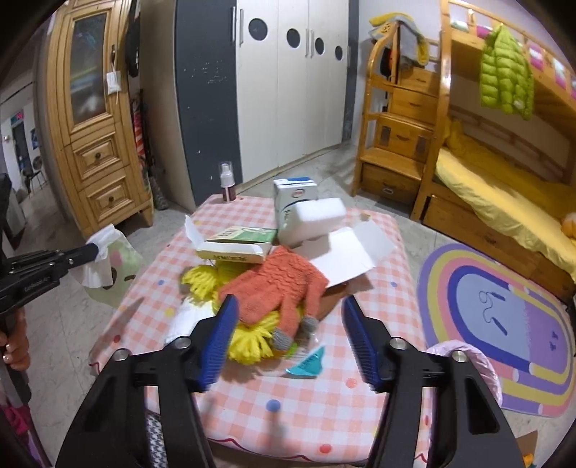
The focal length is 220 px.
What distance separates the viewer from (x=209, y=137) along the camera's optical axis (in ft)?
3.46

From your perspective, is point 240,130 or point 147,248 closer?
point 147,248

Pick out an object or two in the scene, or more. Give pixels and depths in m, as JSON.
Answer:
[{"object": "orange glove", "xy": [281, 288], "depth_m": 0.244}, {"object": "green printed wrapper", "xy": [119, 267], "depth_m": 0.204}, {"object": "table", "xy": [360, 407], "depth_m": 0.184}]

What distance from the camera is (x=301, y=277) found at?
26.3 cm

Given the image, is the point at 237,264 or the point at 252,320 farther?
the point at 237,264

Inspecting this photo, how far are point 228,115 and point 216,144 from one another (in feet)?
0.62

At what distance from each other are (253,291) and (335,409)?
0.525 ft

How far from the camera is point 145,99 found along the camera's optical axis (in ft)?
3.09

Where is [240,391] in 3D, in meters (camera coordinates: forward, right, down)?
(0.201, -0.055, 0.160)

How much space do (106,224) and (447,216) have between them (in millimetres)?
1923

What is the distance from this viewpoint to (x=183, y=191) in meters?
1.19

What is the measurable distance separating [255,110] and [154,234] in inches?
38.47

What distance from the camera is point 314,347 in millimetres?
247

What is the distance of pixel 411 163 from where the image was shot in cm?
127.9

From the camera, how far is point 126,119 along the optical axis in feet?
2.45

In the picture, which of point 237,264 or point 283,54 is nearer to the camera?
point 237,264

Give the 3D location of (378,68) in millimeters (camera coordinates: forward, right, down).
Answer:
(1649, 920, -1852)

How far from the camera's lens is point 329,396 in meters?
0.20
